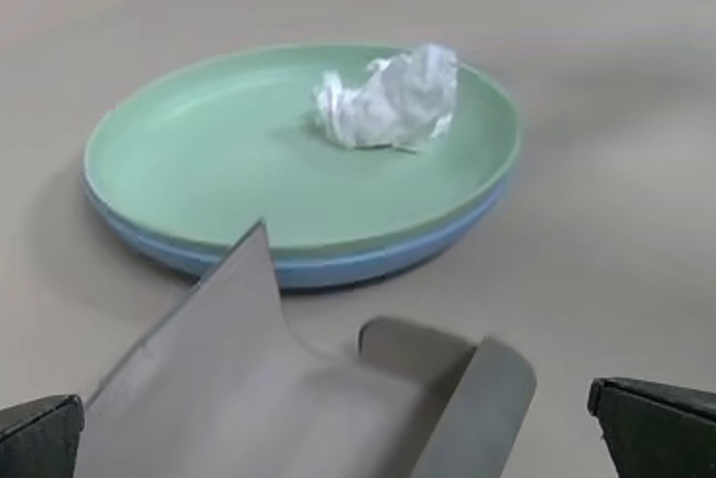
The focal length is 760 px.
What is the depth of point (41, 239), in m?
0.332
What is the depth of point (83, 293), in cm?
30.3
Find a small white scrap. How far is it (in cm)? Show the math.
Location: (401, 108)
Opposite edges: (320, 124), (455, 86)
Apparent size = √((455 - 320)² + (124 - 86)²) = 140 px
Real size ≈ 6.5 cm
Distance = focal length · real size / apparent size = 760 · 6.5 / 140 = 35.3 cm
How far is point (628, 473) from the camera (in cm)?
9.6
